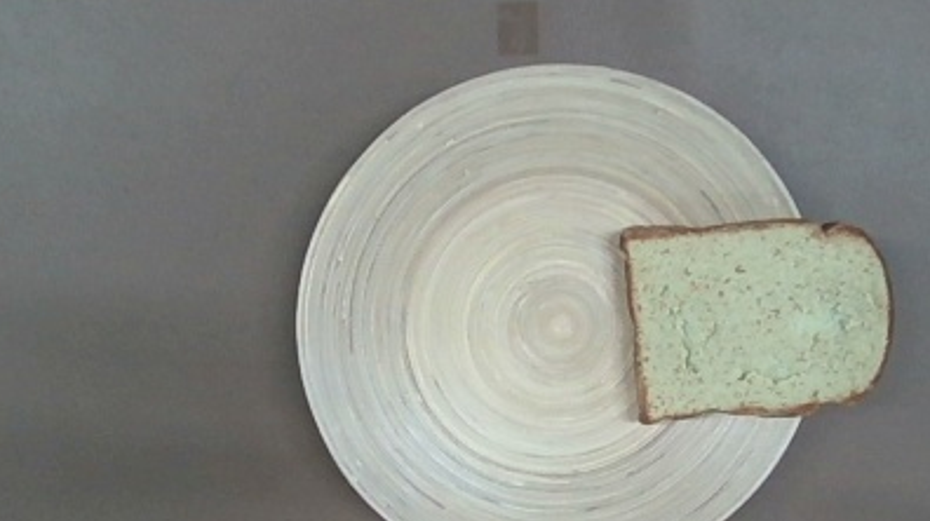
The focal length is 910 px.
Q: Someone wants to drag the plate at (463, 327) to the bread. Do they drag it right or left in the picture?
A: right
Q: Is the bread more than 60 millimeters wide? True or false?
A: true
